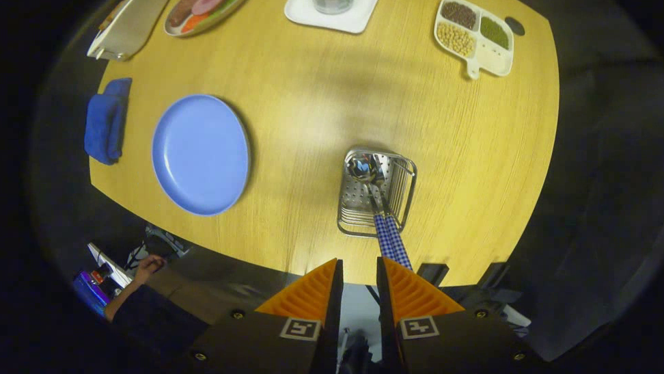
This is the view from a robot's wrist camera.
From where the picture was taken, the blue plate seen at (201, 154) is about 12.4 inches away.
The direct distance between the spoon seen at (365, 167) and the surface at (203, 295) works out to 17.6 inches.
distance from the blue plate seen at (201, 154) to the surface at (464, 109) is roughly 16.7 inches
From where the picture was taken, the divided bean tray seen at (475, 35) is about 9.0 inches away.
